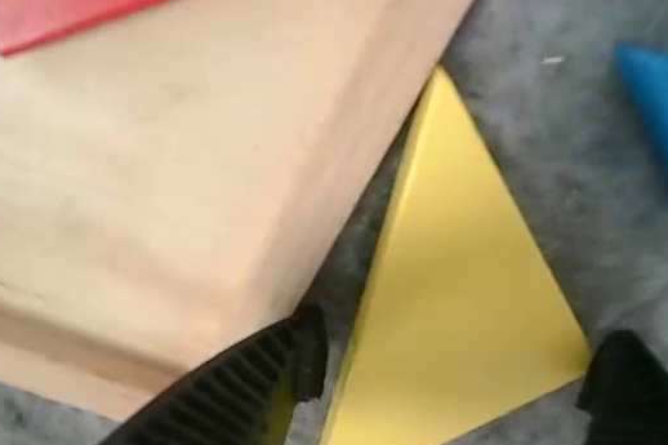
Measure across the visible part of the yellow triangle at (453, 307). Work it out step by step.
Actual size ~ 4.7 cm
Edges: (366, 282), (588, 346)
Size in the image = sqrt((588 - 366)**2 + (346 - 282)**2) = 231 px
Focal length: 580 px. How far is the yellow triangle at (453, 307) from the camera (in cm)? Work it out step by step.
Distance = focal length * actual size / size in the image = 580 * 4.7 / 231 = 11.8 cm
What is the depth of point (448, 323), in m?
0.112
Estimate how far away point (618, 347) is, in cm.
10.6
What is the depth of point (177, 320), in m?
0.120
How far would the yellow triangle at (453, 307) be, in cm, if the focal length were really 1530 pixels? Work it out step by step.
Distance = focal length * actual size / size in the image = 1530 * 4.7 / 231 = 31.1 cm
